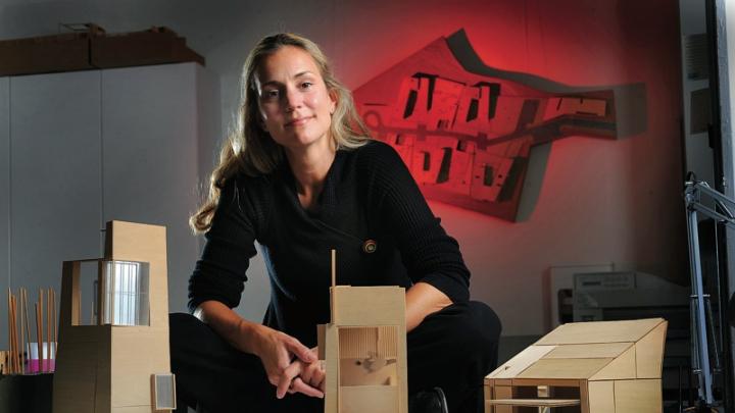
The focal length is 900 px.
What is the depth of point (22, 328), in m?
1.672
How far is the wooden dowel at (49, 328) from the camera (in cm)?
162.0
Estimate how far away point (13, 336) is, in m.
1.635
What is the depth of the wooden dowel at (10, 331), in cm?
163.3
